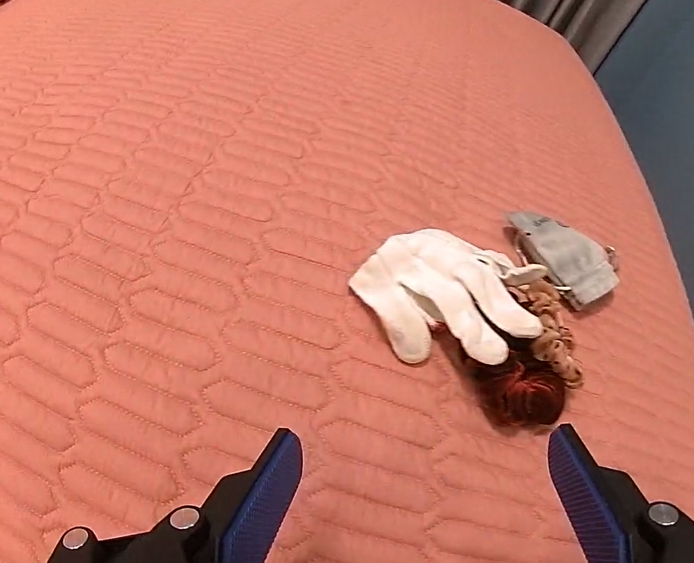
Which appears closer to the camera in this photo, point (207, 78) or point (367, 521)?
point (367, 521)

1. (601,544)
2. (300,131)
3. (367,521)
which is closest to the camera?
(601,544)

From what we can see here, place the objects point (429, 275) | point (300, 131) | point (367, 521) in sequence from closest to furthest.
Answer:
point (367, 521) < point (429, 275) < point (300, 131)

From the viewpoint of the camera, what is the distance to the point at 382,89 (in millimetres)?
419

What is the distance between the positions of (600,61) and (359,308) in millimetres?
1691

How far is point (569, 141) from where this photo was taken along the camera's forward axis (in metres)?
0.471

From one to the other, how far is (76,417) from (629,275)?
450 millimetres

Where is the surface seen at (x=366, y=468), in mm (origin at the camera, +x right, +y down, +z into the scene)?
(7, 93, 197)

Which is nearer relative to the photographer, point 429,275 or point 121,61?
point 429,275

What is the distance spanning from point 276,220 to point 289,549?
199mm

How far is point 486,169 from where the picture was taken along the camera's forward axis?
0.373 m

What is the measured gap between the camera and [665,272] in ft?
1.198

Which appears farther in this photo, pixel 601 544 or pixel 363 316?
pixel 363 316

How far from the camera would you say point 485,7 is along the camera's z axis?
0.827 metres

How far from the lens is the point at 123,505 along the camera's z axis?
161 millimetres

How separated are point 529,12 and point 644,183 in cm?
119.5

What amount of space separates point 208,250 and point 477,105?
1.190 feet

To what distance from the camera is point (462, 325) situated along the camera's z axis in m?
0.231

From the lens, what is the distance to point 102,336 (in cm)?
20.8

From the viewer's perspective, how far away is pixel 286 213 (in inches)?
11.25

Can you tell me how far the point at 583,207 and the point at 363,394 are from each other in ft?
1.041

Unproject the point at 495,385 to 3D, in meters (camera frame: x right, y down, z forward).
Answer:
(0.086, 0.061, 0.231)

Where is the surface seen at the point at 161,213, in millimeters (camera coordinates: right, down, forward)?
(-127, -47, 265)
